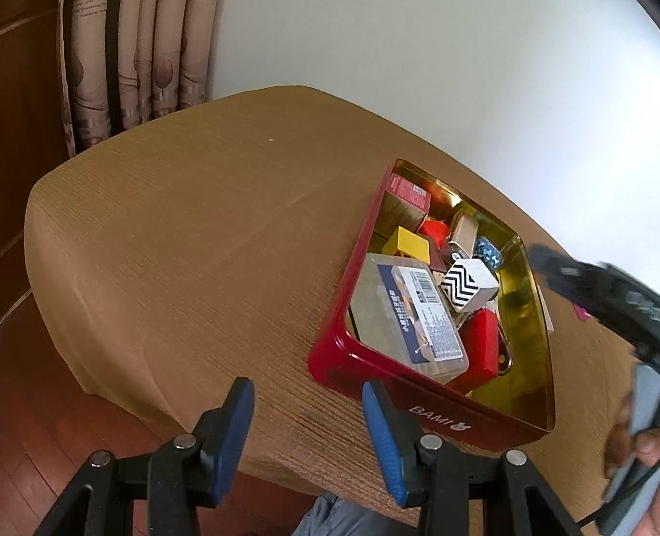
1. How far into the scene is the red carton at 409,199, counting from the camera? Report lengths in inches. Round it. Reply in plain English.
In this image, the depth of the red carton at 409,199 is roughly 10 in.
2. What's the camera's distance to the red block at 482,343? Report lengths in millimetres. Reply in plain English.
Along the camera's viewing axis, the red block at 482,343 is 189 mm out.
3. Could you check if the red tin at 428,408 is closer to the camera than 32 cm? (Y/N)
Y
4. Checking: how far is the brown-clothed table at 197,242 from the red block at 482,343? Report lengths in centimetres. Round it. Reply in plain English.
The estimated distance from the red block at 482,343 to the brown-clothed table at 197,242 is 23 cm.
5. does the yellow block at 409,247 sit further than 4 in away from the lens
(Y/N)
Y
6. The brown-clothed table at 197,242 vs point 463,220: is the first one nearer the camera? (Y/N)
Y
